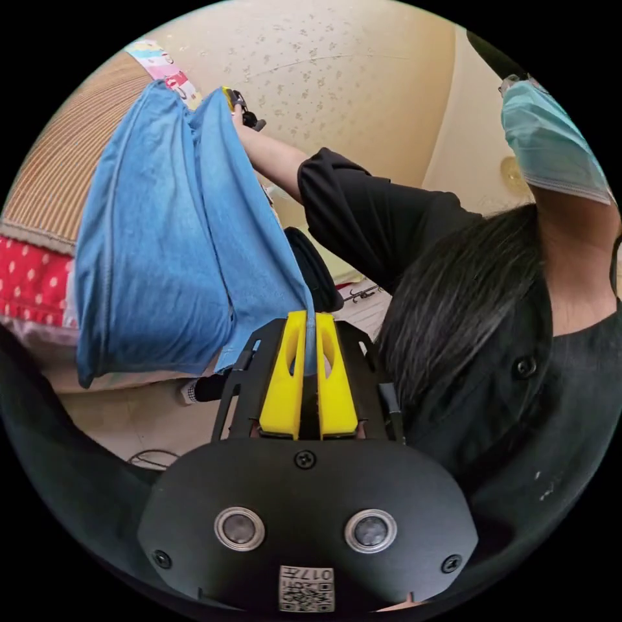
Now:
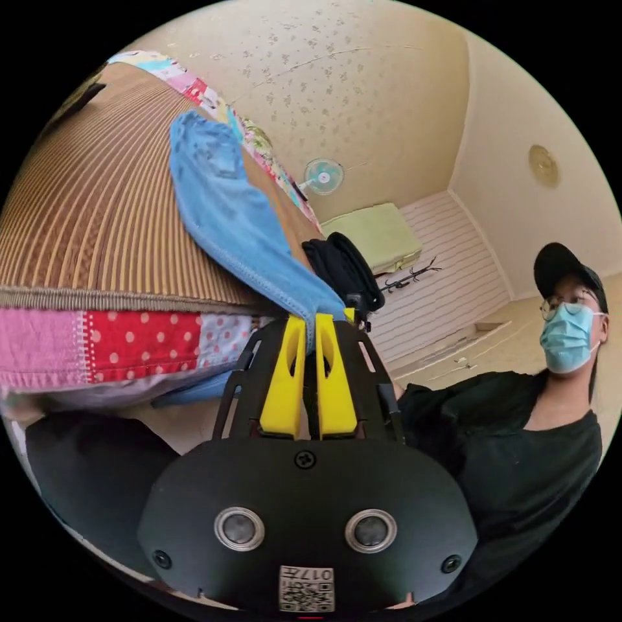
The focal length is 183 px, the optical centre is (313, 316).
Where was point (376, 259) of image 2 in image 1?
[341, 266]
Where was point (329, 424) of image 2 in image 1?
on the gripper
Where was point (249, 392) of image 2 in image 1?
on the gripper
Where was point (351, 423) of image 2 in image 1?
on the gripper
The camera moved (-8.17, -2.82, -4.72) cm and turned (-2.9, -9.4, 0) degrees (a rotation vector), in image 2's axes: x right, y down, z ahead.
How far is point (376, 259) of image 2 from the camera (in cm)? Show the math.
Match in image 1: (341, 266)
Lens distortion: small
Without the rotation = (341, 266) rotated by (2.9, 9.4, 0) degrees = (374, 254)
Shift in y = 254 − 259 = -5 px, too small to triangulate
Depth ≈ 219.2 cm
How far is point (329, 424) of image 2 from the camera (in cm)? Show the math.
Match in image 1: it moves with the camera, so can't triangulate
Depth ≈ 6.2 cm
